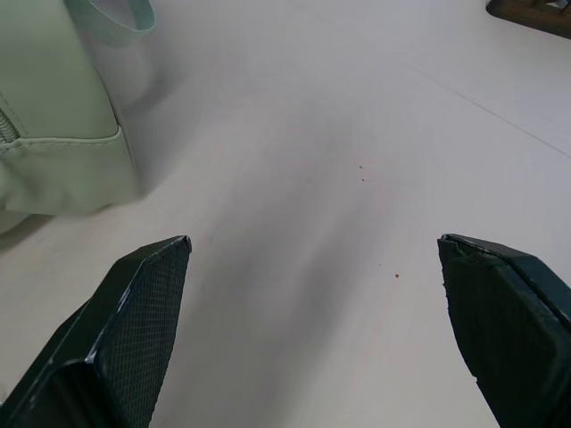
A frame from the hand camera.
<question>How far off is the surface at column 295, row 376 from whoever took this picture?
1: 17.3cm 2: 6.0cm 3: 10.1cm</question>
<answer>1</answer>
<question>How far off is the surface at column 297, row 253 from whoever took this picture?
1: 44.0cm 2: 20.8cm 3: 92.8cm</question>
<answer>2</answer>
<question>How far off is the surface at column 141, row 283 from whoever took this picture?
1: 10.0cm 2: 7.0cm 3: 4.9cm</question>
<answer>2</answer>
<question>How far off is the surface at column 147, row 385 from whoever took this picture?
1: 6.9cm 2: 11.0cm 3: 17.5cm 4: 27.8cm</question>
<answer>1</answer>
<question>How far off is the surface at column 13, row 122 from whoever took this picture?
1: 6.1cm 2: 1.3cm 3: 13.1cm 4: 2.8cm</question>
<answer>3</answer>
